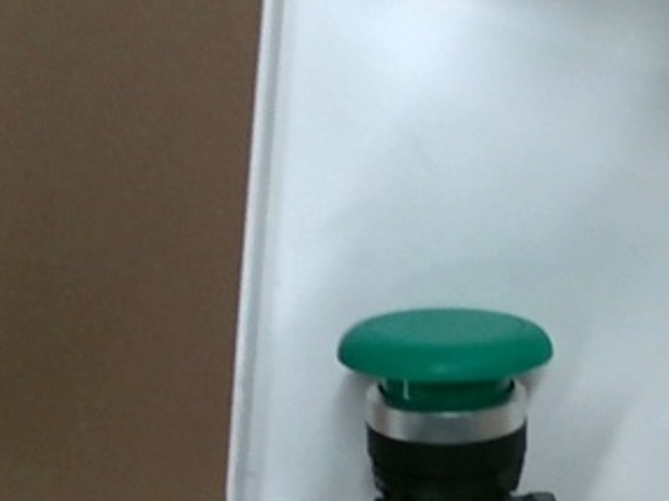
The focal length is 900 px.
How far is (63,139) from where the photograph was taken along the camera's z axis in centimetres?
27.2

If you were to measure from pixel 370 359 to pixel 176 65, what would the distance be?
0.348 ft

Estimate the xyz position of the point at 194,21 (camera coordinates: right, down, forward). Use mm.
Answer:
(-38, -64, 264)

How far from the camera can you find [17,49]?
10.72 inches

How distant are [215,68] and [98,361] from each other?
91 mm

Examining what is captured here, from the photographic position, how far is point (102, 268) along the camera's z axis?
27.3 cm

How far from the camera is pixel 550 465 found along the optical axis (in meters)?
0.252

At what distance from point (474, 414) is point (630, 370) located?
68 millimetres

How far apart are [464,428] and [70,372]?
0.423 ft

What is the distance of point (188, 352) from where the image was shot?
27.1cm

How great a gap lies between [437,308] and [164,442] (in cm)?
9.1

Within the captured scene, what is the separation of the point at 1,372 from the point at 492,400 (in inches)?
5.93

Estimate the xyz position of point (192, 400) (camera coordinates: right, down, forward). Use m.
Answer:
(-0.041, 0.044, 0.272)

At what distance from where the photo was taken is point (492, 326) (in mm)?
228

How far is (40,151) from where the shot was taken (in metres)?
0.273

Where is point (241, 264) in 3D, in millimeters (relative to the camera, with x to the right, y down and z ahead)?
(-26, 4, 266)

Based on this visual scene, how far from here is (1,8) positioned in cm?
27.2

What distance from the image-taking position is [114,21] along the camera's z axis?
10.54 inches
